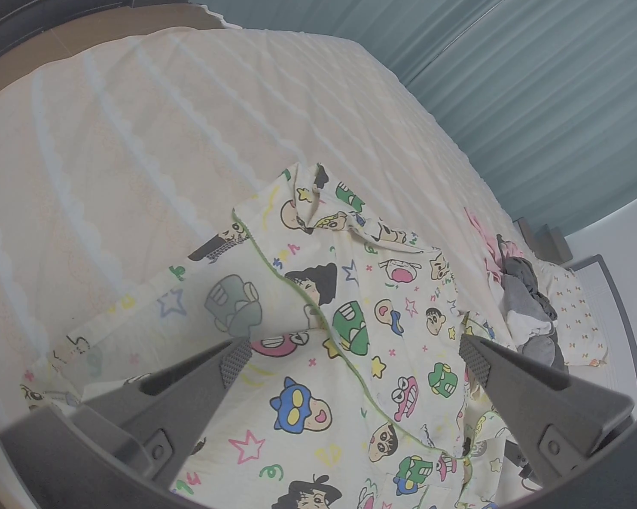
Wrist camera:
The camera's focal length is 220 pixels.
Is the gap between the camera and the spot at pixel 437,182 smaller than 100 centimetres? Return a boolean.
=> true
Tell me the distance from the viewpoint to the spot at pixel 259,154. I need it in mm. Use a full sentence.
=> The spot at pixel 259,154 appears at a camera distance of 238 millimetres.
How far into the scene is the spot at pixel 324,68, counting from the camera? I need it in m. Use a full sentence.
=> From the lens, the spot at pixel 324,68 is about 0.429 metres away.
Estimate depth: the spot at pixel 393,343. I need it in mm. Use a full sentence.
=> In camera coordinates, the spot at pixel 393,343 has a depth of 224 millimetres.
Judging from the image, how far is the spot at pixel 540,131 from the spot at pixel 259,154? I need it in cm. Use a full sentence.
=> The Euclidean distance from the spot at pixel 540,131 to the spot at pixel 259,154 measures 153.2 centimetres.
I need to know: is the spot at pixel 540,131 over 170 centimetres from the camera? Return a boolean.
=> false
